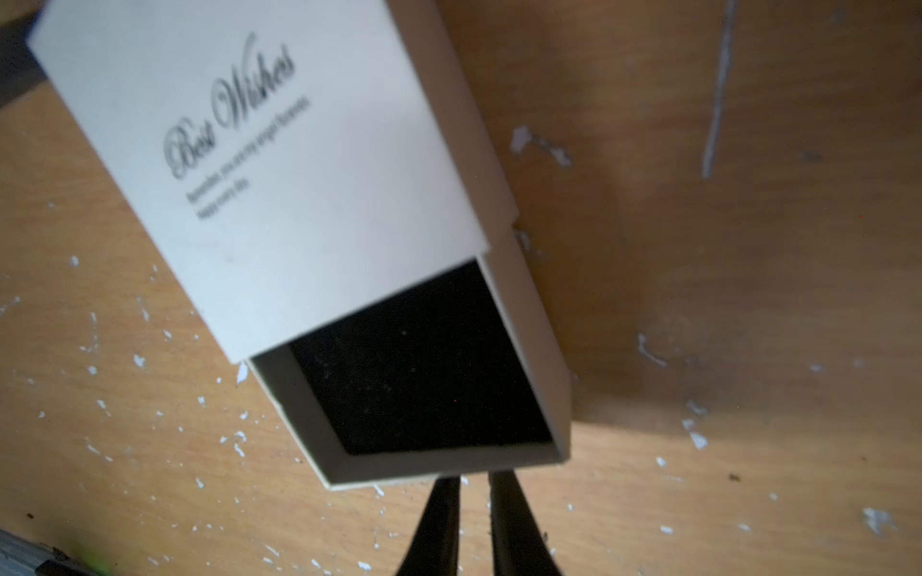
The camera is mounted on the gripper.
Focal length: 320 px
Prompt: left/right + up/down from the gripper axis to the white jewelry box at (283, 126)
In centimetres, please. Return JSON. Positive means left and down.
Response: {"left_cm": 3, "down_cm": -9}

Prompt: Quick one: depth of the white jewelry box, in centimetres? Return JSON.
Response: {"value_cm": 6}

